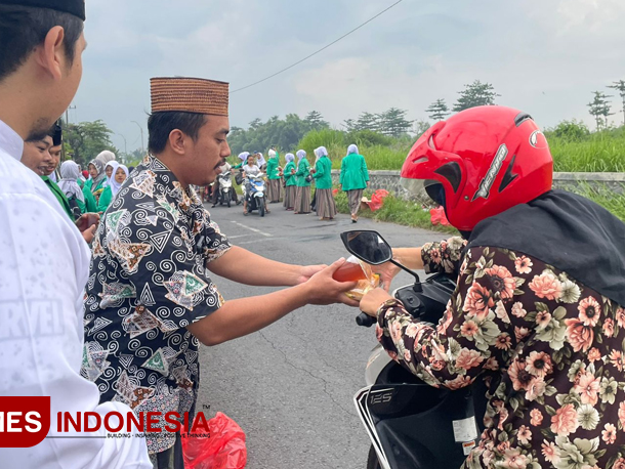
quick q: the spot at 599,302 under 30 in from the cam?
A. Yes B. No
B. No
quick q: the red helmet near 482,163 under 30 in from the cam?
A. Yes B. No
B. No
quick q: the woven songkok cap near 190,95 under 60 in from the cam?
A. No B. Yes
A. No
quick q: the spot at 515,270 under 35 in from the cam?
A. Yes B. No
B. No
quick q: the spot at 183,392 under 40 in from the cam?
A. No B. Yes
A. No
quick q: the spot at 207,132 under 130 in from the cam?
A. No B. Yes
B. Yes
